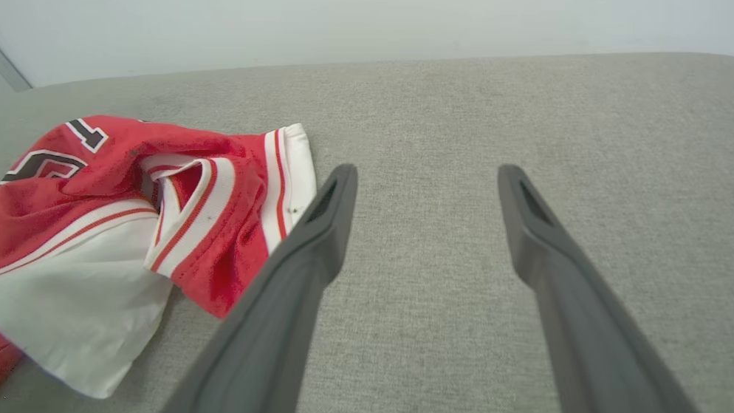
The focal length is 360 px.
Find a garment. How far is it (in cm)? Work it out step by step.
Pixel: (136, 203)
Opposite edges: (105, 116), (140, 351)
Size in pixels = sqrt((140 - 105)^2 + (351 - 116)^2) = 238 px
Actual size ≈ 13.9 cm
Distance = focal length * actual size / size in pixels = 360 * 13.9 / 238 = 21.0 cm
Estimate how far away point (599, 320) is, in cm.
6.4
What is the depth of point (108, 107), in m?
0.409
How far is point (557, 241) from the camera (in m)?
0.079
